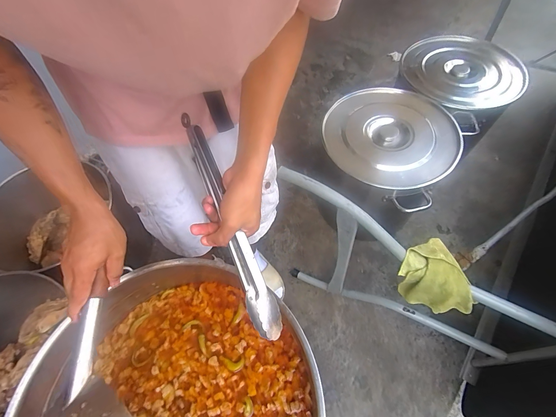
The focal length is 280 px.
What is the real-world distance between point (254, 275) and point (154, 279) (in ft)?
1.031

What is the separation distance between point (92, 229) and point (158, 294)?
0.309 metres

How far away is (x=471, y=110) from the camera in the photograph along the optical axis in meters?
1.033

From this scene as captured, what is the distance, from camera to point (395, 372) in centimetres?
100.1

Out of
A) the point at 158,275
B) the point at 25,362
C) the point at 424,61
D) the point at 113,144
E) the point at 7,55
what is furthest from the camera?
the point at 424,61

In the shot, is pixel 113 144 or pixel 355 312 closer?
pixel 113 144

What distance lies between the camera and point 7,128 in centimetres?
34.1

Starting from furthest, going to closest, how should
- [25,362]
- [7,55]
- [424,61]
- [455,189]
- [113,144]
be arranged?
[455,189], [424,61], [25,362], [113,144], [7,55]

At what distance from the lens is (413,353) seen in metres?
1.030

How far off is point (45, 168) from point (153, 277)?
307 mm

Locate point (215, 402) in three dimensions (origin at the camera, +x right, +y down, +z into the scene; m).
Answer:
(-0.121, 0.374, 0.540)

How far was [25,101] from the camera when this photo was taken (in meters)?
0.345

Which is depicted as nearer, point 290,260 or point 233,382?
point 233,382

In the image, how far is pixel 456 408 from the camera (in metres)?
1.017

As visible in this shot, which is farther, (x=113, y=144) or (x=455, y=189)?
(x=455, y=189)

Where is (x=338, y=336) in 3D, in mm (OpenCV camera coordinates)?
(232, 489, 1067)

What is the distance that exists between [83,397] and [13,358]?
2.347ft

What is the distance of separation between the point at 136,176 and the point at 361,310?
3.099ft

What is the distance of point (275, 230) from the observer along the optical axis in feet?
4.226

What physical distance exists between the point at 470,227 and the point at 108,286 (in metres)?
1.389

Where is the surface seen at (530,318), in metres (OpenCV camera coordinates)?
(0.540, 0.236, 0.596)

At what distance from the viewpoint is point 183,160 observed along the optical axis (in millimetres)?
604

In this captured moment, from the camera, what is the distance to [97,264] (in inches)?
15.98
